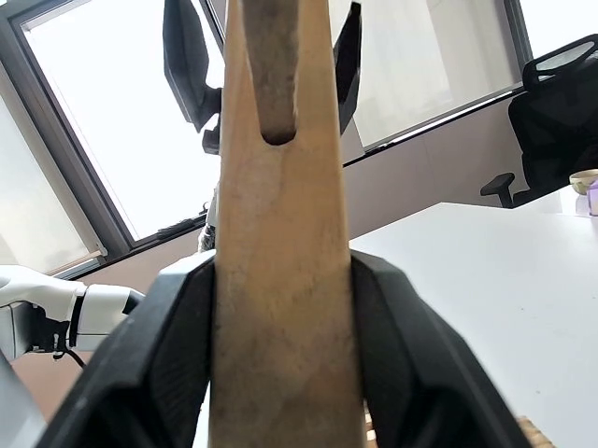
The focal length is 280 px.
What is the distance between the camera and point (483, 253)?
1.851ft

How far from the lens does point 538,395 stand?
0.28 metres

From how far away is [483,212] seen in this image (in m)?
0.75

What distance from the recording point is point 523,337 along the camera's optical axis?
1.146ft

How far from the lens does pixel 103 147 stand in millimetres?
1480

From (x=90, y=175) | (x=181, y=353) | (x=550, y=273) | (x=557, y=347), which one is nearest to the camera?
(x=181, y=353)

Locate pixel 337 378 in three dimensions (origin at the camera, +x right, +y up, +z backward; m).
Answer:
(0.013, -0.037, -0.077)

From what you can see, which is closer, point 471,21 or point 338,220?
point 338,220

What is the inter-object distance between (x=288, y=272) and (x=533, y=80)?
75.88 inches

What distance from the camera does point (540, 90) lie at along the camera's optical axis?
1.35m

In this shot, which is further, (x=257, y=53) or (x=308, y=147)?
(x=308, y=147)

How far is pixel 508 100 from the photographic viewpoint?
1473 mm

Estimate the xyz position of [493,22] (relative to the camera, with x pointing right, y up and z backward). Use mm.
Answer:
(1116, 1194, -1538)

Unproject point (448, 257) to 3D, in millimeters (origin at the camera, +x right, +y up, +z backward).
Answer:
(335, -35, -603)

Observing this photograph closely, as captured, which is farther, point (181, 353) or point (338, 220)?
point (338, 220)

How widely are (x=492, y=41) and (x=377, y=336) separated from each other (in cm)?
216.3

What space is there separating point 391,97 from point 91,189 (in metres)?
1.68

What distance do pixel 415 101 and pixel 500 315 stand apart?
5.042ft

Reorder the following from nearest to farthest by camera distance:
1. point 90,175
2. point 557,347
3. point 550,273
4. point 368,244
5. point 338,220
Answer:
point 338,220, point 557,347, point 550,273, point 368,244, point 90,175

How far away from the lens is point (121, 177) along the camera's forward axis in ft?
4.99

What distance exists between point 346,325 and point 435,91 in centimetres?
190.9

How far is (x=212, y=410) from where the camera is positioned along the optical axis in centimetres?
7.7

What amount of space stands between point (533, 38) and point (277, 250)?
7.579 feet
